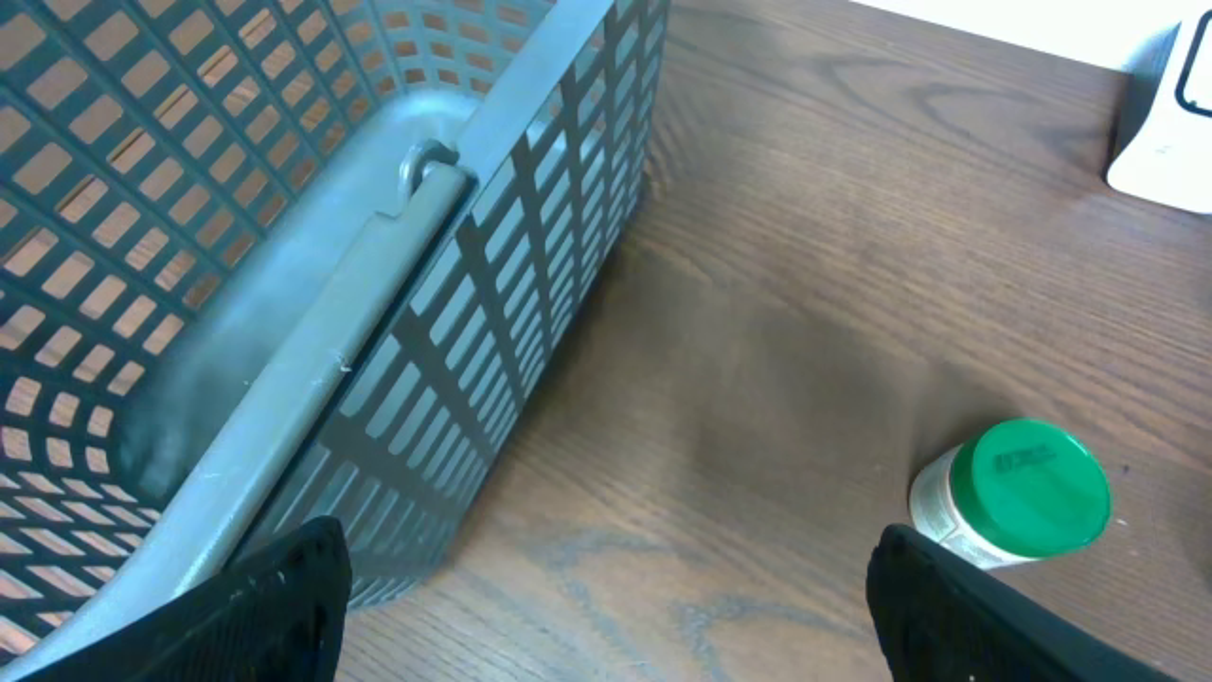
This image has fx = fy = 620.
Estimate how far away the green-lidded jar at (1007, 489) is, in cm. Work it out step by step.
Actual size ≈ 6.5 cm
Edges: (992, 429), (1025, 561)
Size in the image = sqrt((1025 - 992)^2 + (561 - 429)^2) = 136 px
Distance = focal length * actual size / size in the image = 620 * 6.5 / 136 = 29.6 cm
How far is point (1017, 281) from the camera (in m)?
0.44
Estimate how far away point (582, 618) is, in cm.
35.9
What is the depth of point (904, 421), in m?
0.40
